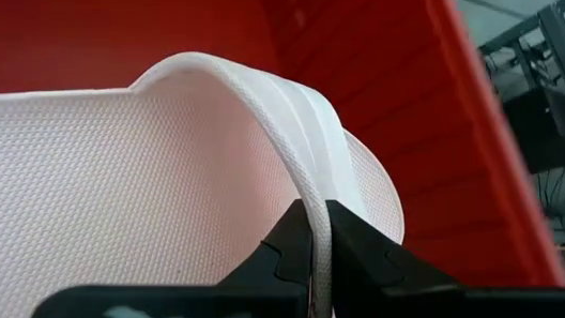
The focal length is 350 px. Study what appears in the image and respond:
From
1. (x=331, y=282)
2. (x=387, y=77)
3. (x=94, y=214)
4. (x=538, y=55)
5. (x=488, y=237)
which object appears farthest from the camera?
(x=538, y=55)

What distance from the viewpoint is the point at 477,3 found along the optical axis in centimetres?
266.4

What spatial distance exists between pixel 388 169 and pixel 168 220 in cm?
19.1

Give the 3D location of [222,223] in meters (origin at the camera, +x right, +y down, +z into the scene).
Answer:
(-0.025, 0.027, 0.145)

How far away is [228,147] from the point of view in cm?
14.2

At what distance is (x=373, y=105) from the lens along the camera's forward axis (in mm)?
283

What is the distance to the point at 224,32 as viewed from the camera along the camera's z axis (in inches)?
14.52

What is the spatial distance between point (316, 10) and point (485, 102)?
17.8 centimetres

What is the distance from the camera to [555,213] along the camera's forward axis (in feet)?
6.902

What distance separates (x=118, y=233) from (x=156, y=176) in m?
0.026

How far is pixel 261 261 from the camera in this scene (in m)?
0.066

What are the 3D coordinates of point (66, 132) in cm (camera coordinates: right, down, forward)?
(-8.0, -1.0, 12.8)

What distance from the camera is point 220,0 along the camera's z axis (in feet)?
1.241

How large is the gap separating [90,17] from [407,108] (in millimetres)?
283

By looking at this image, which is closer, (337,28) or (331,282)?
(331,282)

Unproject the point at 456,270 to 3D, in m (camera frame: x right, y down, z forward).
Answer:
(0.120, 0.077, 0.240)

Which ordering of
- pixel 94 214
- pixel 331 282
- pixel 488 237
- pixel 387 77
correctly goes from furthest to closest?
pixel 387 77, pixel 488 237, pixel 94 214, pixel 331 282

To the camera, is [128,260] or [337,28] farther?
[337,28]

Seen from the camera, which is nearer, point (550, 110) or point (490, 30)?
point (550, 110)

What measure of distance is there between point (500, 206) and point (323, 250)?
0.179m

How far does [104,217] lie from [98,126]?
0.035m

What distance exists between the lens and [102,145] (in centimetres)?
13.2

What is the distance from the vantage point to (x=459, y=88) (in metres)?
0.224
